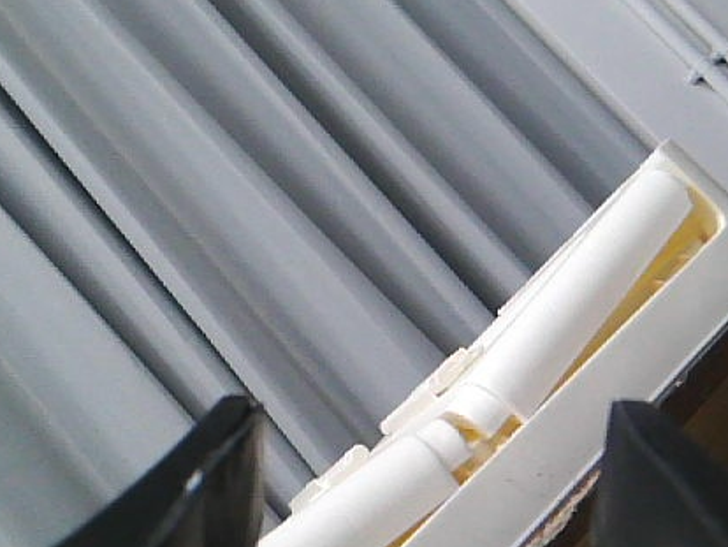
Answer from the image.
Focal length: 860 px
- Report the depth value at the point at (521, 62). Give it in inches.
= 40.9
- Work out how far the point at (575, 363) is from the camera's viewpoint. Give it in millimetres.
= 326
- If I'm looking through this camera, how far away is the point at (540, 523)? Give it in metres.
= 0.299
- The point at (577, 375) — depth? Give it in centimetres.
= 32.1
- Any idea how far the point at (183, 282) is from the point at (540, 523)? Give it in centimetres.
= 58.7
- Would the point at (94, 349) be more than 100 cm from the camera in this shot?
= no
